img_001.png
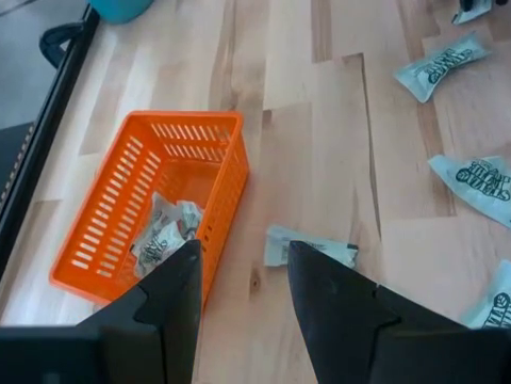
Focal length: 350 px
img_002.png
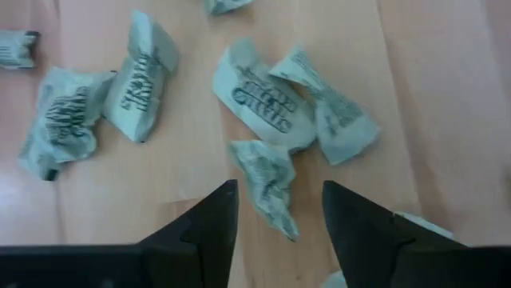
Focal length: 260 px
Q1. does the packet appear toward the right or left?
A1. left

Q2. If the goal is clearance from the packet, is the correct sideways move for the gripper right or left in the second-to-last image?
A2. left

